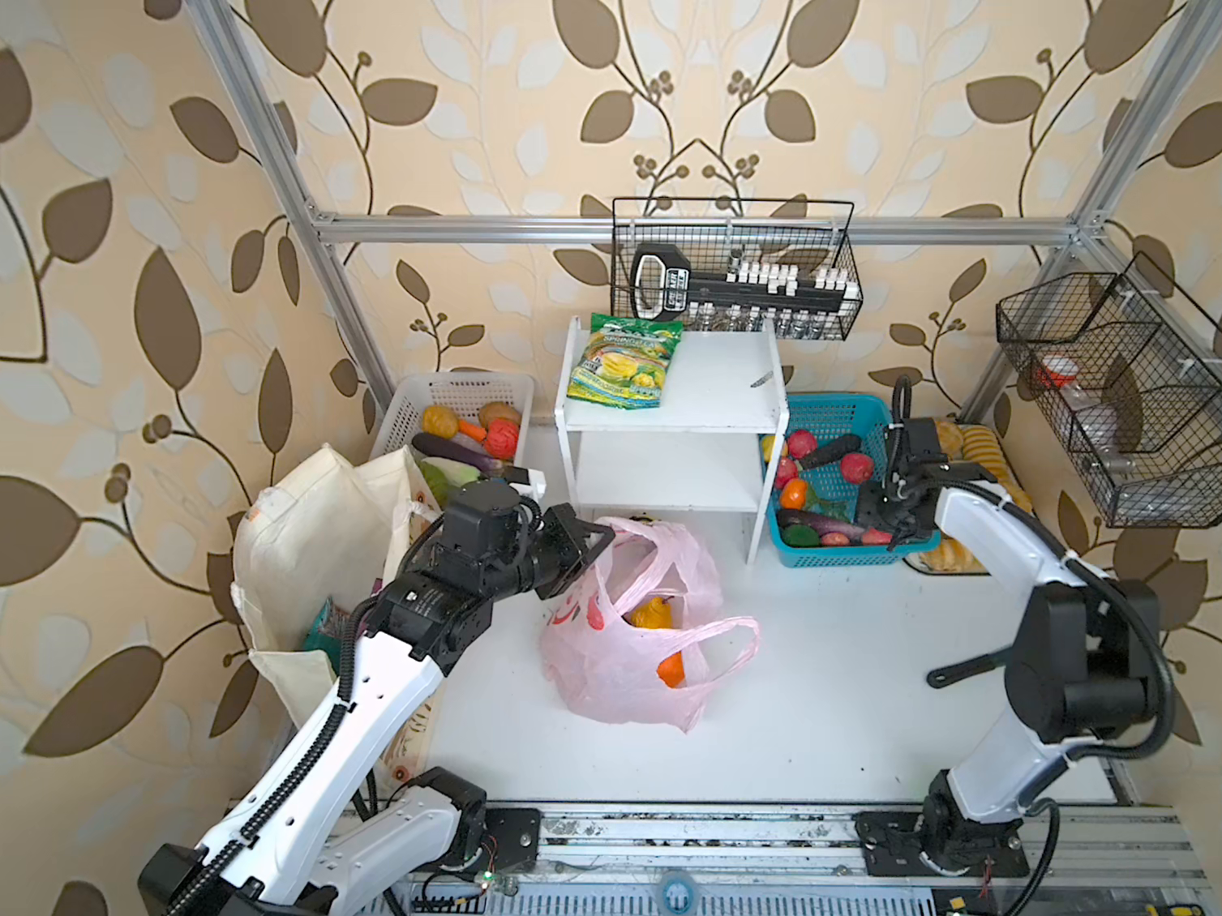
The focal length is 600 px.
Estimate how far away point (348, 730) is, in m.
0.44
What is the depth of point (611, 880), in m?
0.73
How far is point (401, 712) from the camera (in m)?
0.47
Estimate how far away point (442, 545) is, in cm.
53.7
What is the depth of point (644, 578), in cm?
67.3
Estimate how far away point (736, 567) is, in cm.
102.6
